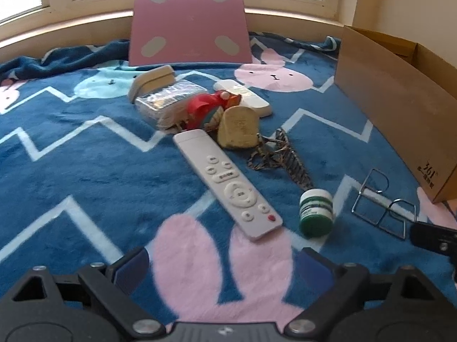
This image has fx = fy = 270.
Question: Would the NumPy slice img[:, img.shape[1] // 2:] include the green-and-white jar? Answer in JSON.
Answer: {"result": "yes"}

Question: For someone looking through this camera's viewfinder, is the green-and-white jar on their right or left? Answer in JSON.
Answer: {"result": "right"}

